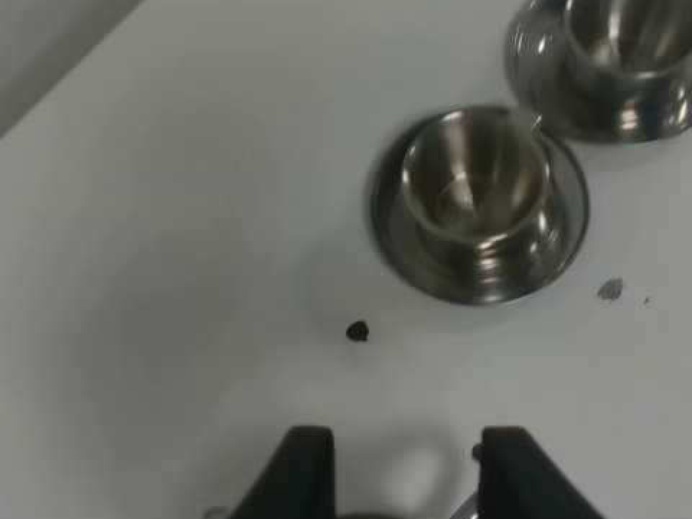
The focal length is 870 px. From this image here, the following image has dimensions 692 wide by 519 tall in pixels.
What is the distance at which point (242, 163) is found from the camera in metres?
0.419

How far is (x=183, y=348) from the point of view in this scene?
0.387 m

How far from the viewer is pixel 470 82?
1.368 ft

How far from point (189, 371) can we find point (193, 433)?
0.027 meters

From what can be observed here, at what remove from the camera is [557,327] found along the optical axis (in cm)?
36.5

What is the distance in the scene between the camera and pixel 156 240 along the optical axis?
0.410 meters

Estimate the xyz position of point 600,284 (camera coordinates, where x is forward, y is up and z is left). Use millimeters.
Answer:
(369, -11, -108)

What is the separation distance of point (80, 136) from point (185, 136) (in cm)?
5.4

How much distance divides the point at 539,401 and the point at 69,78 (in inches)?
11.20

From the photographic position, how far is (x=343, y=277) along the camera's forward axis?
387 mm

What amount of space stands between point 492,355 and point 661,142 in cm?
12.6

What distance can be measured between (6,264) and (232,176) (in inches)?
4.42

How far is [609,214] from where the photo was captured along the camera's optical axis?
1.248 ft

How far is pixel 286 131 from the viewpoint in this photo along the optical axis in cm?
42.2

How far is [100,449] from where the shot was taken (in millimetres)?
376

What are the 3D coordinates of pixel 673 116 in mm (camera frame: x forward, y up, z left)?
(390, 64, -147)

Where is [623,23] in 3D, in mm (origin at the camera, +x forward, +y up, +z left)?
(403, 110, -129)

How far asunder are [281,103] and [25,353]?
0.165 metres
